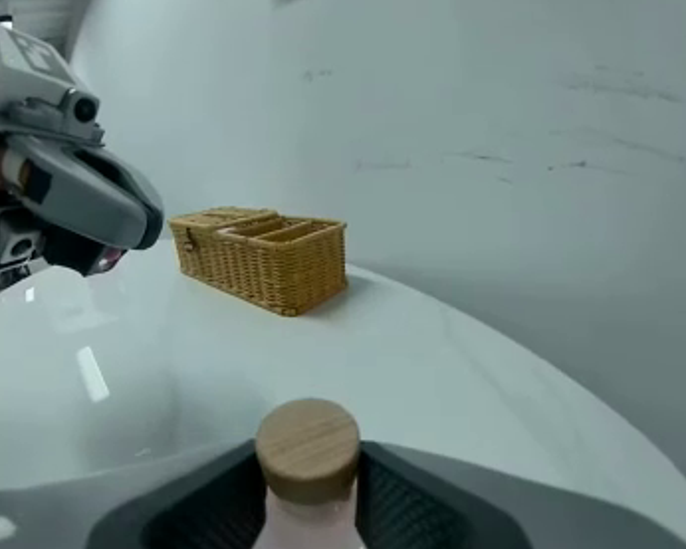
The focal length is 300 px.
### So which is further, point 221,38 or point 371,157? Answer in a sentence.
My answer is point 221,38.

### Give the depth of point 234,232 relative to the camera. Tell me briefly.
Roughly 16.2in.

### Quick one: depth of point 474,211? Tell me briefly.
Estimated at 14.9in.

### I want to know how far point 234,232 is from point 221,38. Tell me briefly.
Roughly 20.6in.

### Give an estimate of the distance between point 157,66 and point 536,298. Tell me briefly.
46.9in

